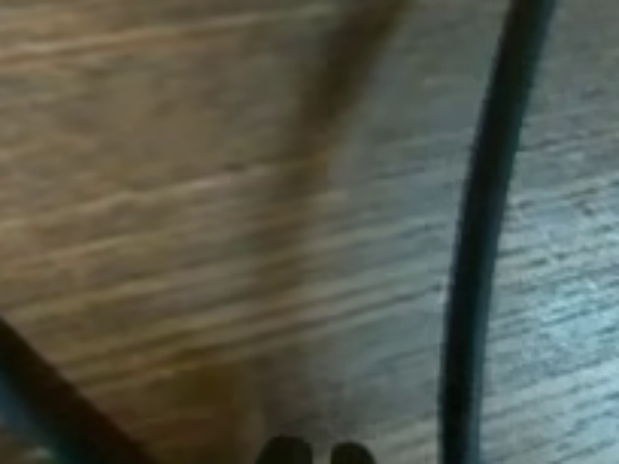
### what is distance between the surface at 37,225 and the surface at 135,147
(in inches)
0.4 inches

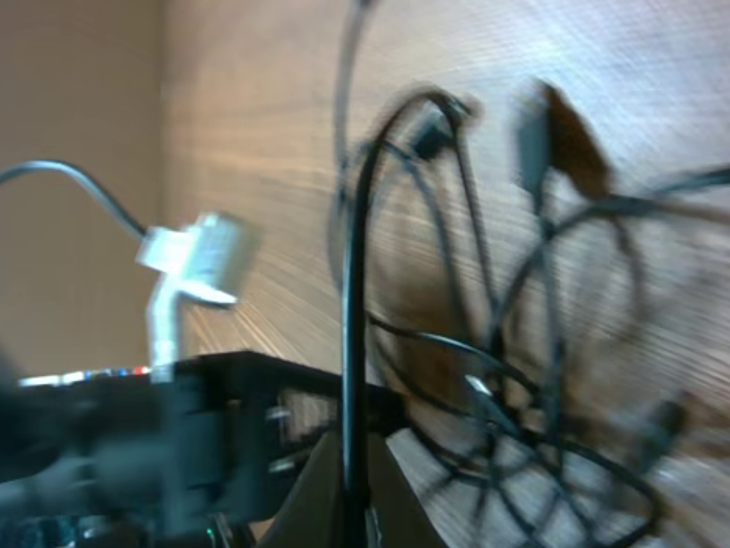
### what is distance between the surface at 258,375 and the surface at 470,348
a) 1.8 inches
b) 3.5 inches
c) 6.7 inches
b

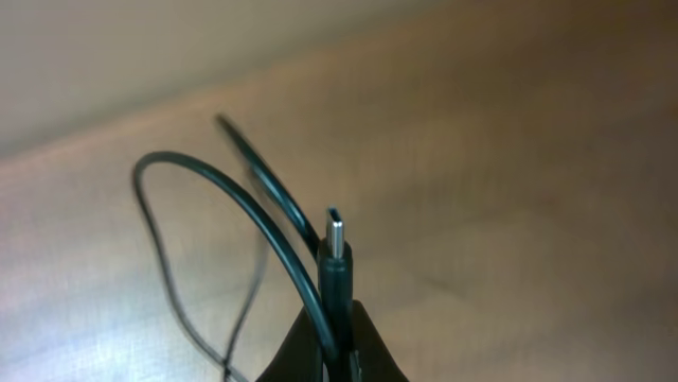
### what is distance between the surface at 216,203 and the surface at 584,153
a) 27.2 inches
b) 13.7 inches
b

